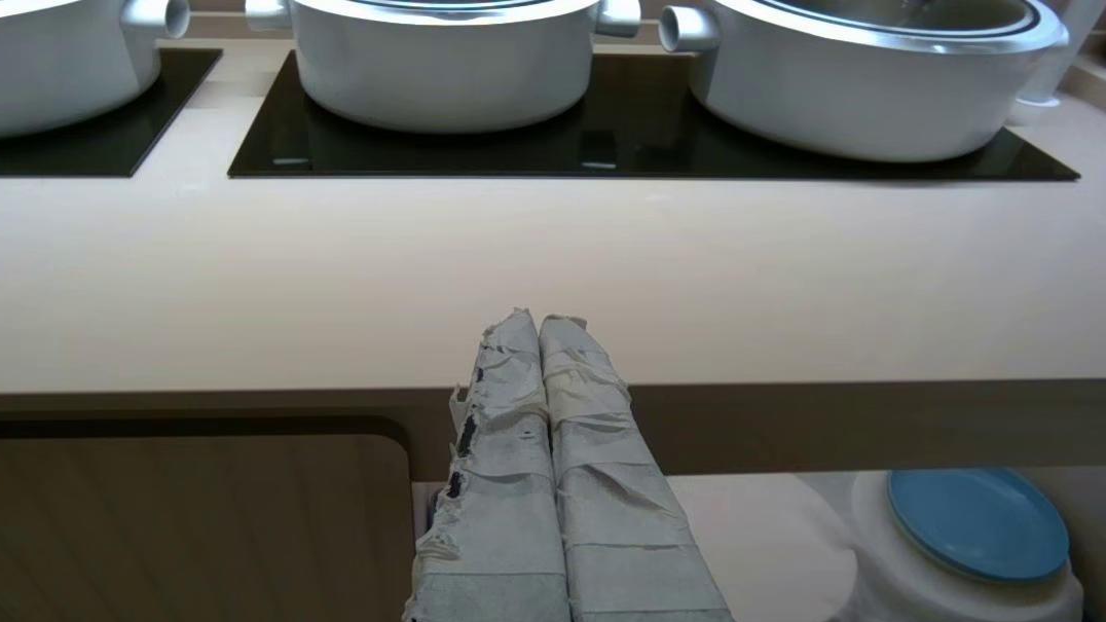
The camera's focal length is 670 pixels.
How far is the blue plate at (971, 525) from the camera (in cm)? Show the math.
True span ~ 18.4 cm
Endpoints: (901, 525), (1063, 525)
Span in the image = 1063 - 901 = 162 px
Depth = focal length * true span / span in the image = 670 * 18.4 / 162 = 76.1 cm
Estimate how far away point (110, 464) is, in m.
0.41
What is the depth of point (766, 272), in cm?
49.4
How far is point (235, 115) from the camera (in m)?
0.67
